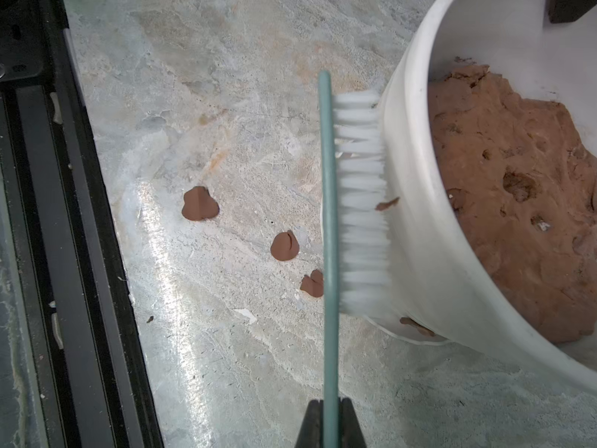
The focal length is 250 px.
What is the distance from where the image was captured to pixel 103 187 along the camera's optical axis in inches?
8.95

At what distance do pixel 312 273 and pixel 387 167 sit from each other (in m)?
0.161

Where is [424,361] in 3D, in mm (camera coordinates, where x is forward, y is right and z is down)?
(241, 127, 128)

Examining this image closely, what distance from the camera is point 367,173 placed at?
8.5cm

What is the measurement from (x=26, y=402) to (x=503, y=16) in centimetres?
40.2

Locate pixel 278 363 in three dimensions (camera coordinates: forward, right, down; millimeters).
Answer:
(229, -16, 117)

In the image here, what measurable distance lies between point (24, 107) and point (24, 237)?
0.098m

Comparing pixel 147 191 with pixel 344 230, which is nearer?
pixel 344 230

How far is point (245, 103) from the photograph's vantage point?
0.787 ft

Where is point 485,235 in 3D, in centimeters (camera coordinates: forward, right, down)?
(11.5, 9.2, 0.5)

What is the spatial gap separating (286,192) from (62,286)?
0.632 feet

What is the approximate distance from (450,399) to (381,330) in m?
0.102

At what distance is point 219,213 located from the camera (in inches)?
9.11

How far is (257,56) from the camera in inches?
9.57

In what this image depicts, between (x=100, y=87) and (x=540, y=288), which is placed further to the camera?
(x=100, y=87)

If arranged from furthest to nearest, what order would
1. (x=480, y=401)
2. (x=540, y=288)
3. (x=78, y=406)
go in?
(x=480, y=401)
(x=78, y=406)
(x=540, y=288)

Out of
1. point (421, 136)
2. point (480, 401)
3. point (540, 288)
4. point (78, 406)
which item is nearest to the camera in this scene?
point (421, 136)

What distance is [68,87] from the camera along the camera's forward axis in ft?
0.755

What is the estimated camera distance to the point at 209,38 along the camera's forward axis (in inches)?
9.45

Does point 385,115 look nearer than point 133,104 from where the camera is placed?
Yes

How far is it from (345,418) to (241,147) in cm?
21.4

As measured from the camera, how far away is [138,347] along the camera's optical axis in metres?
0.223

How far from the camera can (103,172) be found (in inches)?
8.94
